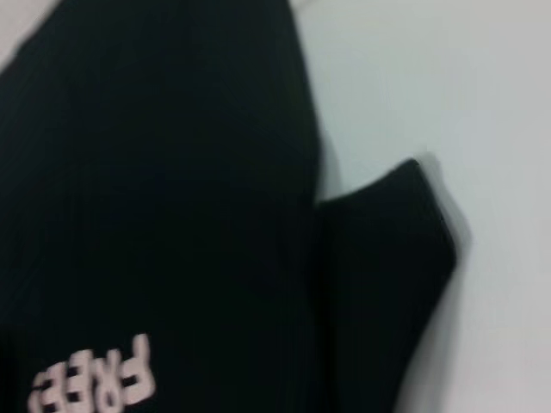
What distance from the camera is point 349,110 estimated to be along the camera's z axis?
320mm

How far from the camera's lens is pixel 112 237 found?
0.46 metres

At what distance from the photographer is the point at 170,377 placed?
370 millimetres

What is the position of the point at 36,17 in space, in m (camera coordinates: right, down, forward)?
(-0.322, -0.252, 0.694)

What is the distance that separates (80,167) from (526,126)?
0.42 m

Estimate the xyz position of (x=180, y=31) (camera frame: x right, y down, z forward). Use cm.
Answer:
(-8.7, -15.3, 45.5)

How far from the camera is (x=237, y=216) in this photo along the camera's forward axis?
1.180ft

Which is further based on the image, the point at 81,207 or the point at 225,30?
the point at 81,207

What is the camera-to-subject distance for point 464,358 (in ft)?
0.80

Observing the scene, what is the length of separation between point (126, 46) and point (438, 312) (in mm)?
401

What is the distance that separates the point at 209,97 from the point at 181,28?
8.9cm

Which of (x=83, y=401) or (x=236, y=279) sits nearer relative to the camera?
(x=236, y=279)

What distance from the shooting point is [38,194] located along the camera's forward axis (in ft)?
1.87

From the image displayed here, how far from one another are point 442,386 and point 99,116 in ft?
1.35

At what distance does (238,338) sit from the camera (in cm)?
33.5

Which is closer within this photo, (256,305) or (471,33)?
(471,33)

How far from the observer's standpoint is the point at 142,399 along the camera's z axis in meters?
0.39

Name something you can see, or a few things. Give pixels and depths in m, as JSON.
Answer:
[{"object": "shirt", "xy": [171, 215], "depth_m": 0.408}]
